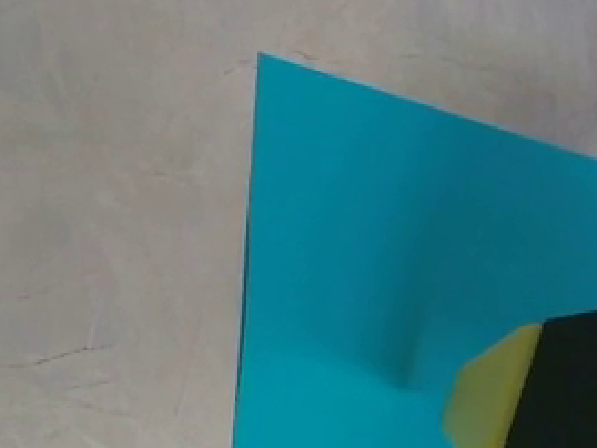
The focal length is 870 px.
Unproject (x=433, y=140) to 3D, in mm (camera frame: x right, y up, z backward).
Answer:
(33, 21, -234)

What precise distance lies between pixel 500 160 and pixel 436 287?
46 mm

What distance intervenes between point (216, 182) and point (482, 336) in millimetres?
107

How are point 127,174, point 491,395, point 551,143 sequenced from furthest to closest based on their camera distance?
point 551,143 → point 491,395 → point 127,174

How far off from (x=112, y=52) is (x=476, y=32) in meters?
0.122

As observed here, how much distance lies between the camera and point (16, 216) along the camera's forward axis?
143 millimetres

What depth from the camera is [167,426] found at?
167 mm

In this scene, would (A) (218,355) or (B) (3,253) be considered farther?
(A) (218,355)

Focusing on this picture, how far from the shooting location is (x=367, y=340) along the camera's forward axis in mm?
213

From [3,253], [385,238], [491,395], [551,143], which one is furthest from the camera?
[551,143]

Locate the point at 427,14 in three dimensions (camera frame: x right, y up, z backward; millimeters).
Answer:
(31, 52, -232)

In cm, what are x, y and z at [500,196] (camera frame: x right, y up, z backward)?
(5.5, 0.7, -25.7)

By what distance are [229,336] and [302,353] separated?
2.3 centimetres

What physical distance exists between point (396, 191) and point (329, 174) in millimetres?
25

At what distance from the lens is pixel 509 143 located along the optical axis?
26.1 centimetres

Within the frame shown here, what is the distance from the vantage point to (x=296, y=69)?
19.6 cm

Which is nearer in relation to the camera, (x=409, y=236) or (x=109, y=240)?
(x=109, y=240)

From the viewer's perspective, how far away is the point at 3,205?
0.141m

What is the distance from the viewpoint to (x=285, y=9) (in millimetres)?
193

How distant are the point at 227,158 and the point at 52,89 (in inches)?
1.70

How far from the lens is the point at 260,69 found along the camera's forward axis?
188mm

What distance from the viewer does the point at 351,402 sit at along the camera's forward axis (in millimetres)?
209

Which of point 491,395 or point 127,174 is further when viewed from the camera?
point 491,395
